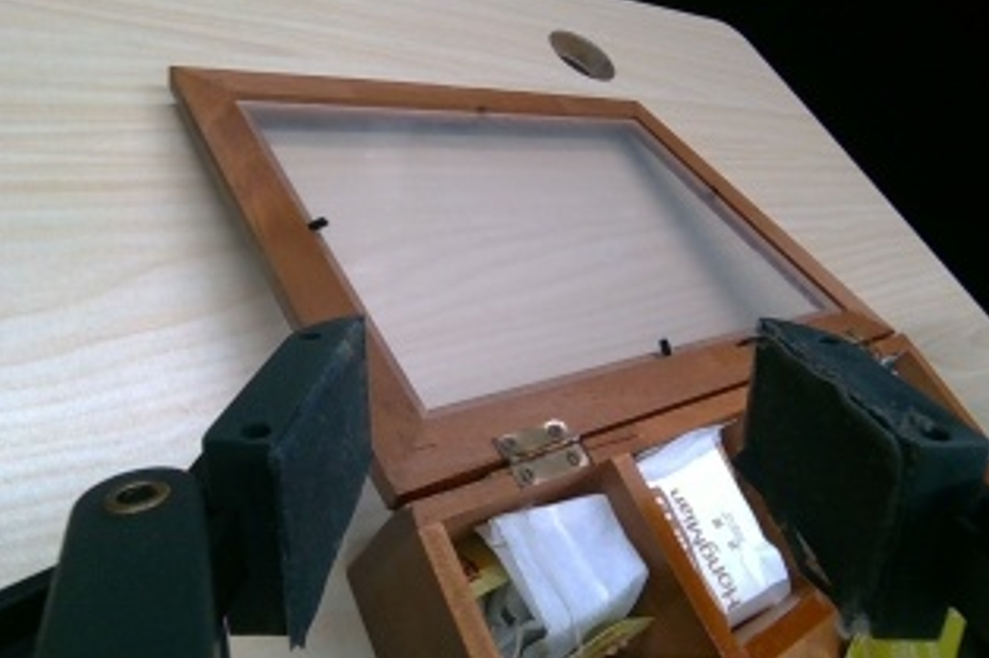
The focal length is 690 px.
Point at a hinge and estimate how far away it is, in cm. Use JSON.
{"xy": [543, 451], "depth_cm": 18.1}
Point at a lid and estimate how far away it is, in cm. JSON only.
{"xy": [562, 272], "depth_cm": 30.8}
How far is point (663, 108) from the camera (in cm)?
45.6
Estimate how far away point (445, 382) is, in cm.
24.1
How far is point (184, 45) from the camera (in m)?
0.281
